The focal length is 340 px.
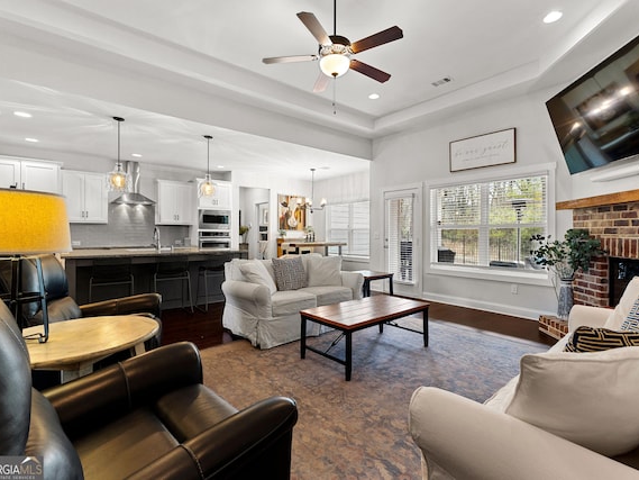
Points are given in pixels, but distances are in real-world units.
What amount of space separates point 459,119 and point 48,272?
534cm

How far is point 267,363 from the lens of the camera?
114 inches

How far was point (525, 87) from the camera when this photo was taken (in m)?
4.15

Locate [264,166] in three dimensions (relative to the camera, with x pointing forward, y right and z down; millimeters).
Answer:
(7211, -1167, -1559)

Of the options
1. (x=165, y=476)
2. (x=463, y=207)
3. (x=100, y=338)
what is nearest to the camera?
(x=165, y=476)

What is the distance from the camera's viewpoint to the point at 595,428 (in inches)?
33.0

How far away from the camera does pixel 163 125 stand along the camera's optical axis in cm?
451

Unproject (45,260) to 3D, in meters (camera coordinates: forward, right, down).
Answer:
(2.65, -2.10, 0.15)

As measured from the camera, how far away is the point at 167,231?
23.9 ft

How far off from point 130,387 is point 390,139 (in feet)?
18.9

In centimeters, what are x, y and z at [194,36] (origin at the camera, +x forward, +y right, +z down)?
(346, -126, -207)

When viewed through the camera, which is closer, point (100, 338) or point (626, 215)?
point (100, 338)

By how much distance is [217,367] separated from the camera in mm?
2841

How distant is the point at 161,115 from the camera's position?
4090 mm

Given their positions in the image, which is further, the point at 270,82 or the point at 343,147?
the point at 343,147

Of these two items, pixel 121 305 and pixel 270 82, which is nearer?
pixel 121 305

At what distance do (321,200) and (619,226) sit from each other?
6406 mm

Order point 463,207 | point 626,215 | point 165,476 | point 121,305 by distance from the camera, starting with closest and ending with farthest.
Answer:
point 165,476
point 121,305
point 626,215
point 463,207

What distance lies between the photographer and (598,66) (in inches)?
116

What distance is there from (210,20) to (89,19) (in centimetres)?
112

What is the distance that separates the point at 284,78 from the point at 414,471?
4.29 metres

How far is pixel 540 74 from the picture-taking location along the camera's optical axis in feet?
12.6

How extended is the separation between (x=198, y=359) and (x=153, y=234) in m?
6.24
